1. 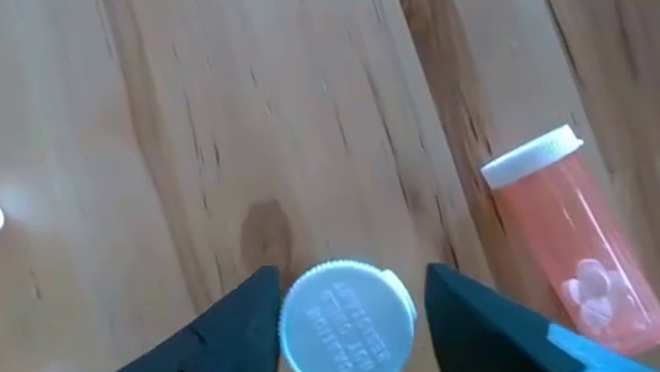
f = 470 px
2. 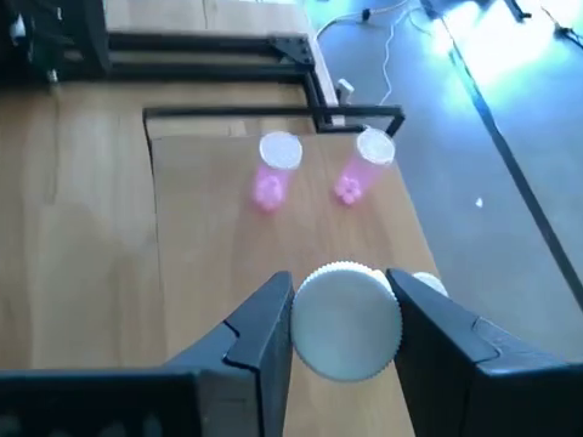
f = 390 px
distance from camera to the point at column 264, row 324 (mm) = 73
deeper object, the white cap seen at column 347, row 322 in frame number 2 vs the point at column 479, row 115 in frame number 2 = point at column 479, row 115 in frame number 2
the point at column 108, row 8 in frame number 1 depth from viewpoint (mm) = 163
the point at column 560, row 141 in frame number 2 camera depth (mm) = 1945
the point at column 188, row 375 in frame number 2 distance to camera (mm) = 35
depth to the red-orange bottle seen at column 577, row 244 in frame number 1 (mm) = 142
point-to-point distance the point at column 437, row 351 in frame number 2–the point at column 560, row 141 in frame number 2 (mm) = 2347
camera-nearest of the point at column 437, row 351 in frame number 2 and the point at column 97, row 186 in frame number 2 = point at column 437, row 351 in frame number 2
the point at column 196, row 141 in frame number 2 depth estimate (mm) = 303
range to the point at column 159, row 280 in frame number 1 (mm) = 153
